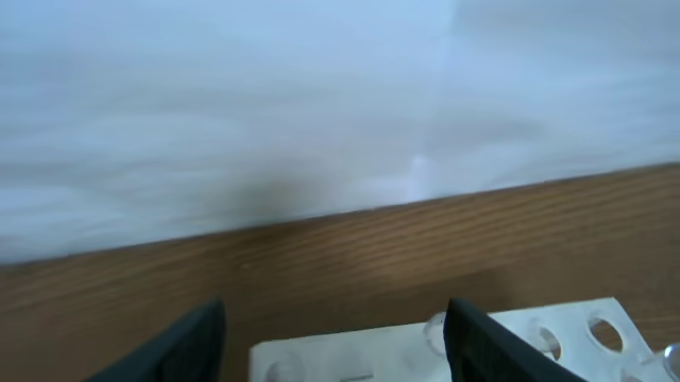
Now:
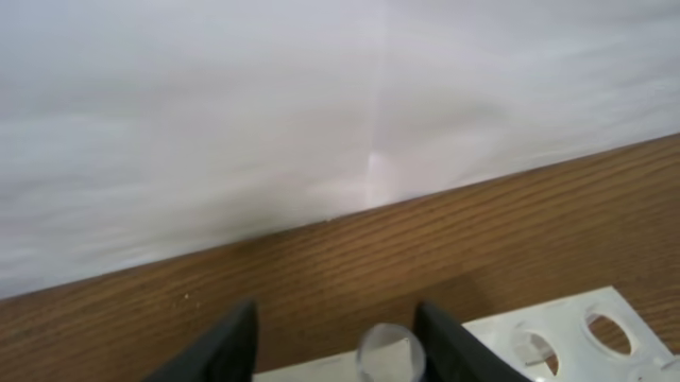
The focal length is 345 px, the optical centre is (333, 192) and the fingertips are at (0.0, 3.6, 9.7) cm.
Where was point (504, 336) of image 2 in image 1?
[520, 328]
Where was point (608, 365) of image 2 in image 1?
[600, 358]
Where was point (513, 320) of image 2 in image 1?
[528, 316]
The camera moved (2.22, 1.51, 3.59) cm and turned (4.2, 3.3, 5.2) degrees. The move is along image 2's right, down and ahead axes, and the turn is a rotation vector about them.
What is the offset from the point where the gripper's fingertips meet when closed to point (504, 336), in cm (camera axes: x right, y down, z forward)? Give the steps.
Same point in image 1: (520, 328)
Lens distortion: small
Corrected for the turn = (520, 328) rotated by (-4.2, -3.3, -5.2) degrees = (513, 337)
Shift in x = 513 - 504 = 9 px, too small to triangulate
Depth by eye ~ 12.7 cm
Right of the camera = (x - centre x) * depth / focal length = (504 - 333) * 12.7 / 345 = 6.3 cm
Down from the camera = (y - centre y) * depth / focal length = (336 - 192) * 12.7 / 345 = 5.3 cm
Offset = (right, down, depth) - fingertips = (6.3, 5.3, 12.7) - (0.0, 3.6, 9.7) = (6.3, 1.7, 3.0) cm
Between the fingers? no
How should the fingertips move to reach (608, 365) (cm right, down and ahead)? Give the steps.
Same point in image 1: (600, 358)
Lens distortion: small, but there's too little parallax to triangulate reliably
Depth by eye ~ 12.1 cm
Right of the camera = (x - centre x) * depth / focal length = (608 - 333) * 12.1 / 345 = 9.6 cm
Down from the camera = (y - centre y) * depth / focal length = (365 - 192) * 12.1 / 345 = 6.1 cm
Offset = (right, down, depth) - fingertips = (9.6, 6.1, 12.1) - (0.0, 3.6, 9.7) = (9.6, 2.5, 2.4) cm
Between the fingers? no
